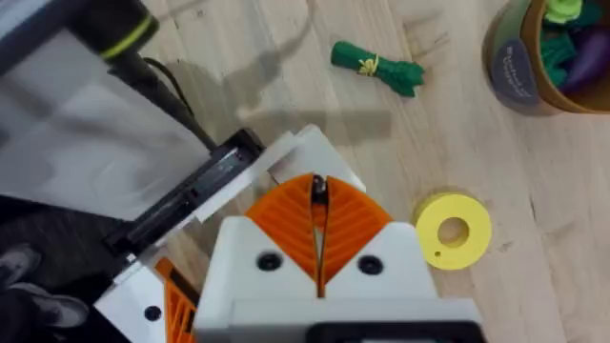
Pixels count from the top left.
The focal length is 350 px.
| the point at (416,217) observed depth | 15.5 in. |
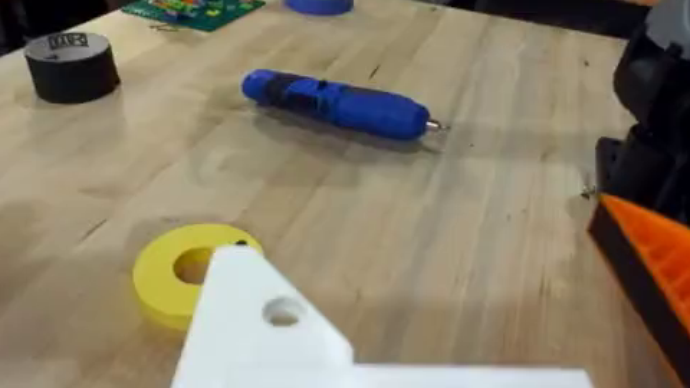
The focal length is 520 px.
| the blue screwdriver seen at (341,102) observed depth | 21.1 in. |
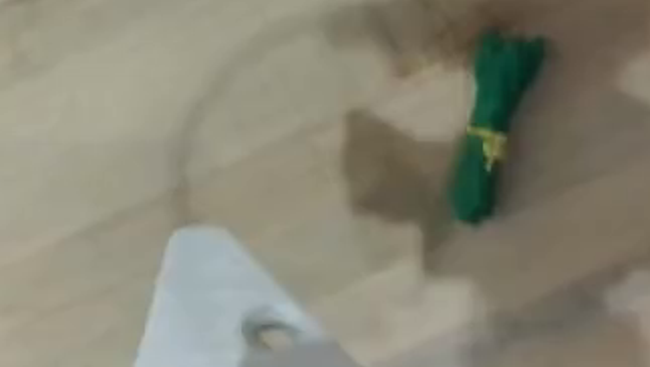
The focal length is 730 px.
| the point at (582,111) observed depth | 15.4 in. |
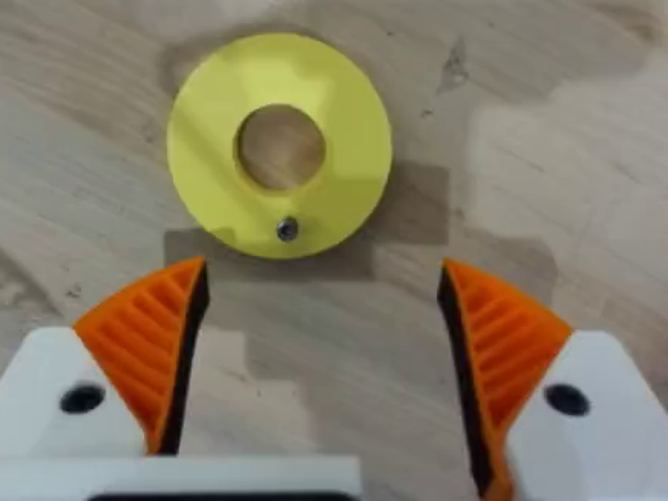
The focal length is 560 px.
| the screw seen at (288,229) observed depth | 8.8 in. |
